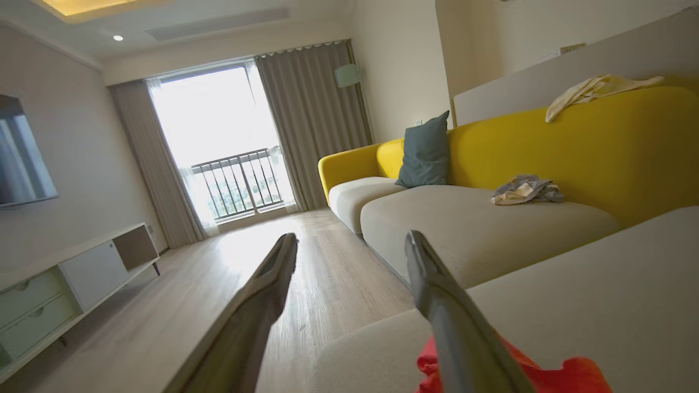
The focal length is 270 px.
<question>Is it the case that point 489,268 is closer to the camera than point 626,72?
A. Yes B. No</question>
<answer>A</answer>
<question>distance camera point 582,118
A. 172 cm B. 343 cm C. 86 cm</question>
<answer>C</answer>
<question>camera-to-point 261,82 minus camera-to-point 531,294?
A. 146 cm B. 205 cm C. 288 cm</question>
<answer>C</answer>
